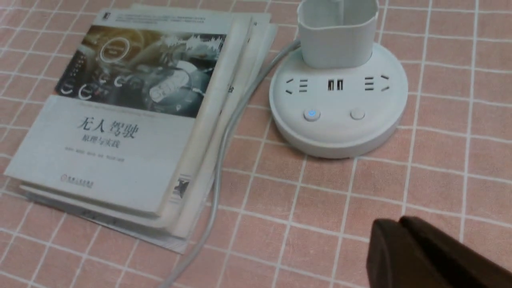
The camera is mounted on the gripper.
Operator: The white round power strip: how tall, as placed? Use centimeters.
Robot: 3.5 centimetres.
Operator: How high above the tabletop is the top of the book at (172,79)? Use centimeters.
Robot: 4.6 centimetres.
